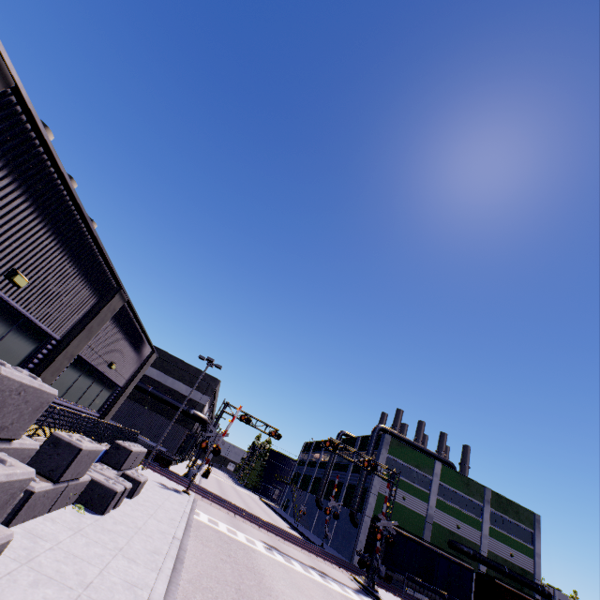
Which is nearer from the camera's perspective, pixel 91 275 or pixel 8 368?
pixel 8 368

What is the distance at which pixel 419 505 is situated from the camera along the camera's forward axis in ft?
127

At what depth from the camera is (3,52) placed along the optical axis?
4504 millimetres

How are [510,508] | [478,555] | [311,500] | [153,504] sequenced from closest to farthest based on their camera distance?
1. [153,504]
2. [478,555]
3. [510,508]
4. [311,500]

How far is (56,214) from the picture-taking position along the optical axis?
7.10 m

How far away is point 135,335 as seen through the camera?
14625 millimetres

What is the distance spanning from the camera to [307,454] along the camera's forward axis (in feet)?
229

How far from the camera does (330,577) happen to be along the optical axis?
70.8ft

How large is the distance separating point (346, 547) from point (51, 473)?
4069 centimetres

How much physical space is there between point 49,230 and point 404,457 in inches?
1798

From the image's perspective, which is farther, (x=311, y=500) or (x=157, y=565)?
(x=311, y=500)

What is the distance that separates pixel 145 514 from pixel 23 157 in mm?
14012

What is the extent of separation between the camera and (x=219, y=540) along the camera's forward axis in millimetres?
16203

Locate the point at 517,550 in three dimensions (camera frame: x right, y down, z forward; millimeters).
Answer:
(28677, 32993, 39469)

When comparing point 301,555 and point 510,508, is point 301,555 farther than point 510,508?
No

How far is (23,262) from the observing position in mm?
6938

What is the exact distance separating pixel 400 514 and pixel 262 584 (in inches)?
1272

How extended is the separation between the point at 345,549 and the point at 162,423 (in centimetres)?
2728

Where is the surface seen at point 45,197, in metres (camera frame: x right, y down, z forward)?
(-5.61, -2.26, 6.62)

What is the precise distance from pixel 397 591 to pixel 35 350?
38.9 meters

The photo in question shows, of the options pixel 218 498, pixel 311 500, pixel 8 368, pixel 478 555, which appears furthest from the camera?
pixel 311 500

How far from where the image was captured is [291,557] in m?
21.6

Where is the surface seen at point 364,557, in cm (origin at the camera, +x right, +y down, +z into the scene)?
(664, 2662, 3103)
